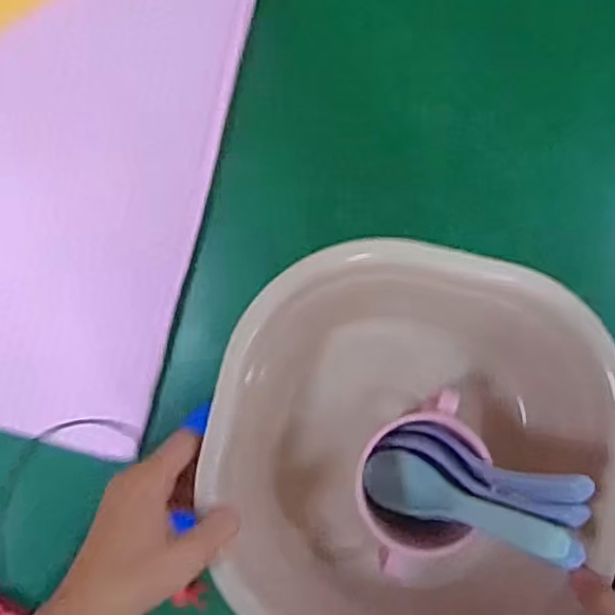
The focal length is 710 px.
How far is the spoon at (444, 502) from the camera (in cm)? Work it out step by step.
Edges: (364, 466), (584, 563)
Actual size across the view: about 14.1 cm
Size in the image = sqrt((584 - 364)^2 + (563 - 466)^2) = 240 px
Depth = focal length * actual size / size in the image = 710 * 14.1 / 240 = 41.7 cm
